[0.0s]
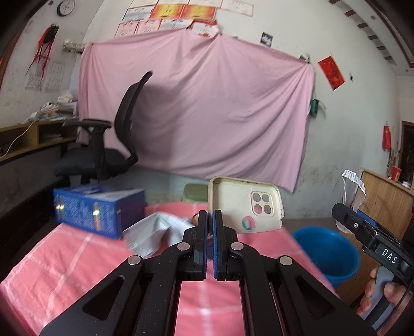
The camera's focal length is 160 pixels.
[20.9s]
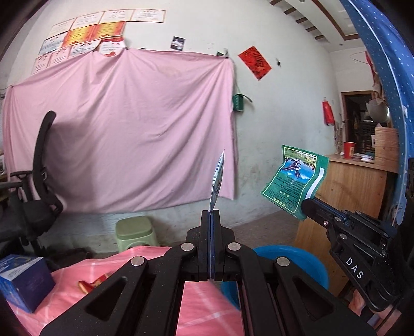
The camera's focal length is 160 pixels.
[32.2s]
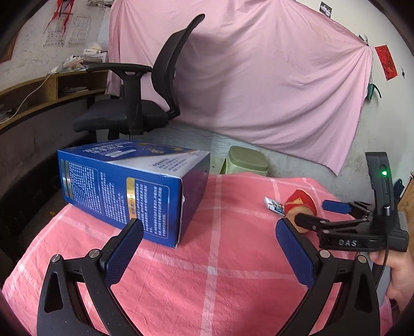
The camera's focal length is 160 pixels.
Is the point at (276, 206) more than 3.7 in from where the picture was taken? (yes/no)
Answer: Yes
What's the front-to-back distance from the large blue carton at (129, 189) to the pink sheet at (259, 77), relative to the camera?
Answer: About 25 in
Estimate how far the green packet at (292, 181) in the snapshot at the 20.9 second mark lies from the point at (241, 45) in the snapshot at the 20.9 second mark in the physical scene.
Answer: About 62 in
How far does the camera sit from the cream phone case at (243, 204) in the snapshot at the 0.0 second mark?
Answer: About 6 in
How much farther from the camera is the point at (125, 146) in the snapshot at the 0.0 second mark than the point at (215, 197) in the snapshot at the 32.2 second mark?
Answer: 18 in
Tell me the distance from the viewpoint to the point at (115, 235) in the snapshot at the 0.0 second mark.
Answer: About 9 in
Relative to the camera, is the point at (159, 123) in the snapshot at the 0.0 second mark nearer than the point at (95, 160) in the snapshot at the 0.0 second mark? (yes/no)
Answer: No
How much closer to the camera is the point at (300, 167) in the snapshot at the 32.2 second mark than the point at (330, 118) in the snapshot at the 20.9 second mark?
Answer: 32 in
